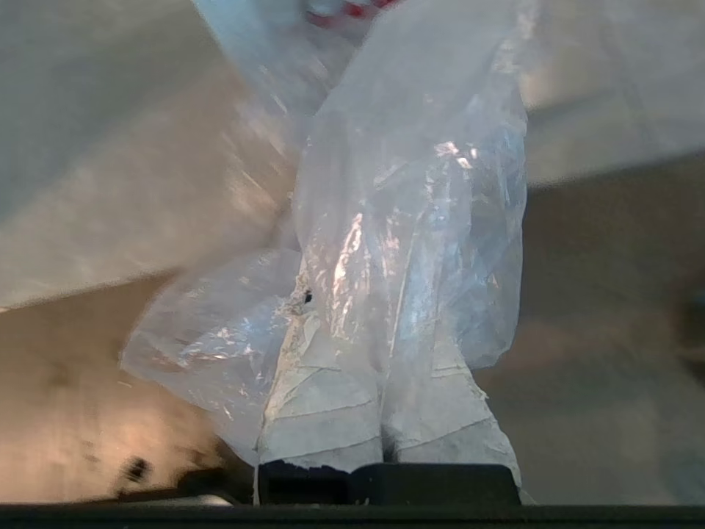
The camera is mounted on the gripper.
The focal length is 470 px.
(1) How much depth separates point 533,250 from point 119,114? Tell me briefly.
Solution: I'd say 164 mm.
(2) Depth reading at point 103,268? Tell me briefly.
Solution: 894 mm, roughly.
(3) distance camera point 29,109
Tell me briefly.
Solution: About 1012 mm.
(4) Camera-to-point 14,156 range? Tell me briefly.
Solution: Estimated at 986 mm.
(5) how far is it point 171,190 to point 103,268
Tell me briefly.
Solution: roughly 202 mm
